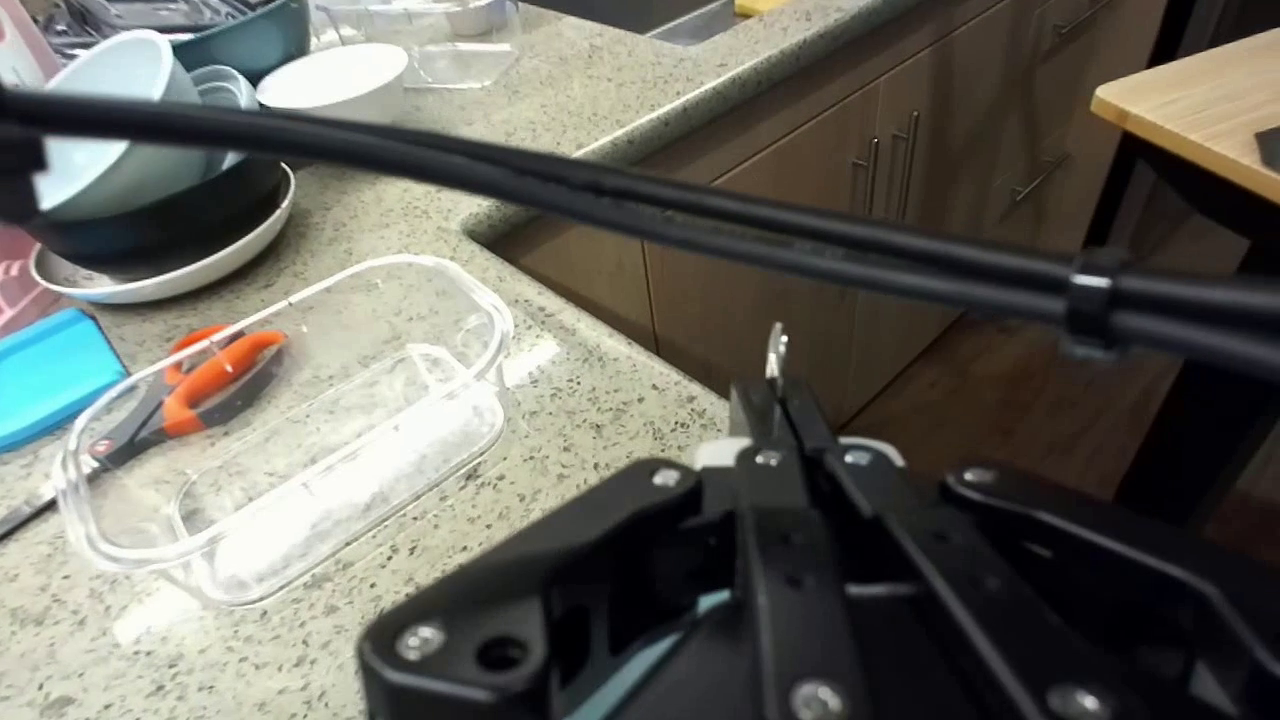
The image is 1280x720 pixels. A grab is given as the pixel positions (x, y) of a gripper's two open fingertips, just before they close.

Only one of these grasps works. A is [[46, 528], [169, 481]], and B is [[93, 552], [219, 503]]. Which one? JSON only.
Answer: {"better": "A", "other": "off_balance"}

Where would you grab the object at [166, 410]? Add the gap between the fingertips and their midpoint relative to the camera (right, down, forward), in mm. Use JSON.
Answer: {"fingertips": [[336, 476], [369, 525]], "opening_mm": 36, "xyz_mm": [-126, 60, 317]}

